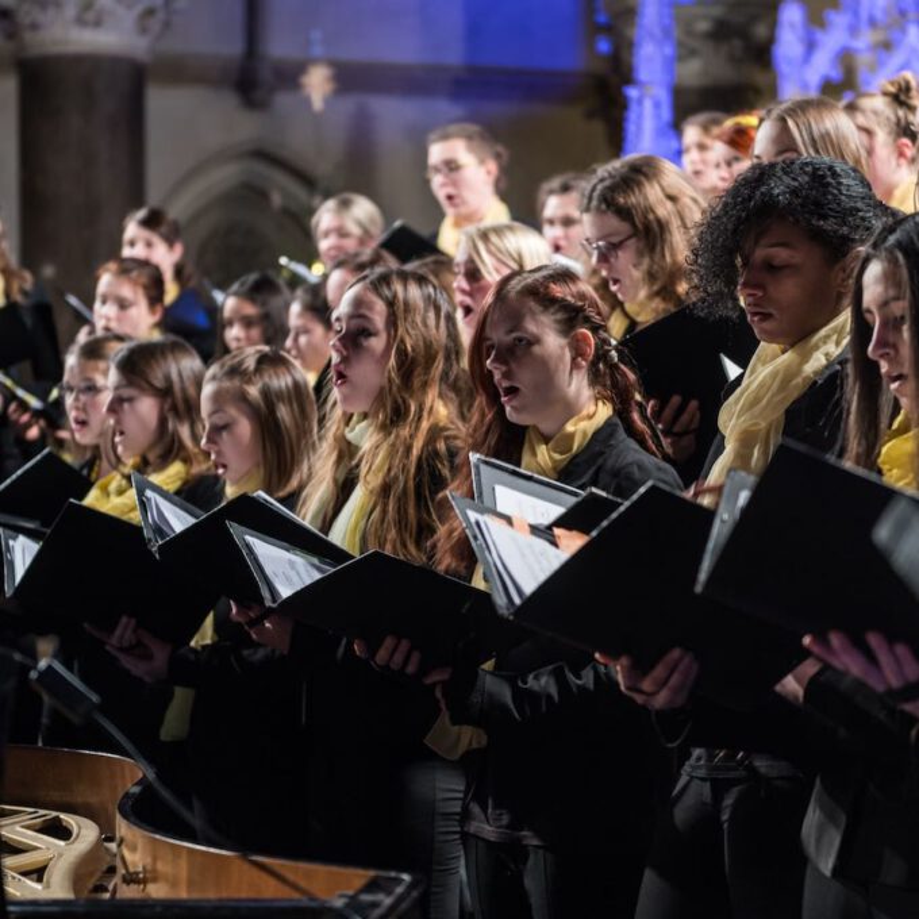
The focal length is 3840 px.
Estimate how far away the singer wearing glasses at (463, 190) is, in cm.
1123.4
